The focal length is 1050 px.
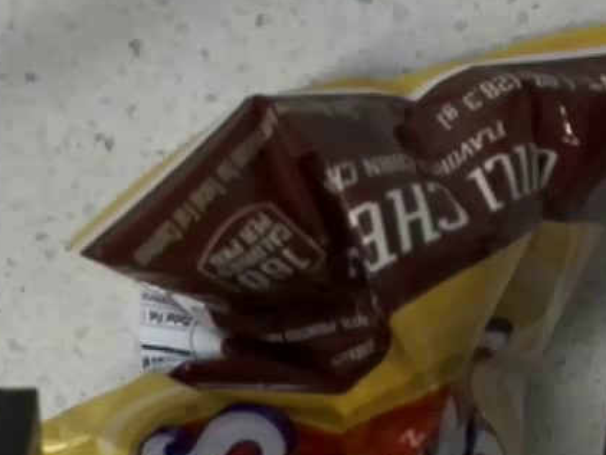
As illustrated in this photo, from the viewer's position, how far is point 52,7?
0.205 m

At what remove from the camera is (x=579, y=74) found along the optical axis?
0.645 ft

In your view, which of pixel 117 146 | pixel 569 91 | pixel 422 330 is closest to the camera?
pixel 422 330

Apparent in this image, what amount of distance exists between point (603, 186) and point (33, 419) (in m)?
0.109

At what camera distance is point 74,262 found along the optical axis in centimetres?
22.4

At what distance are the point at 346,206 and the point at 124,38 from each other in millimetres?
67

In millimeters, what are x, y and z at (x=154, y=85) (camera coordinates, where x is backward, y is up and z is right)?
(-212, 29, -30)

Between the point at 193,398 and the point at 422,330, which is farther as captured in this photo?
the point at 193,398

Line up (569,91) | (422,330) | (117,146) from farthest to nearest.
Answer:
(117,146) > (569,91) > (422,330)

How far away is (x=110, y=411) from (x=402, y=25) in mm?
94

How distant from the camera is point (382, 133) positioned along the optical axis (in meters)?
0.181

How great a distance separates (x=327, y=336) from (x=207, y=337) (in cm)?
2.4

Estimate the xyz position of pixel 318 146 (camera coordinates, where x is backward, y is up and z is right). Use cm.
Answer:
(-17.2, 1.3, 0.2)

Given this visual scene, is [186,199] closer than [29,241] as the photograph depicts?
Yes

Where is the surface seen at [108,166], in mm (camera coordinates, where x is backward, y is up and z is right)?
(-217, 13, -41)

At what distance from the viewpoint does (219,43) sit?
211 millimetres

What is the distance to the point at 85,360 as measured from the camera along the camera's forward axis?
0.233 metres

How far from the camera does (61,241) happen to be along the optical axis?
222mm

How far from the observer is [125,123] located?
0.214 metres

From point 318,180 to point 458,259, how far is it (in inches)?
0.99

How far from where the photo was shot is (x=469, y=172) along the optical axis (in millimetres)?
181

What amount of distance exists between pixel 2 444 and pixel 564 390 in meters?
0.150
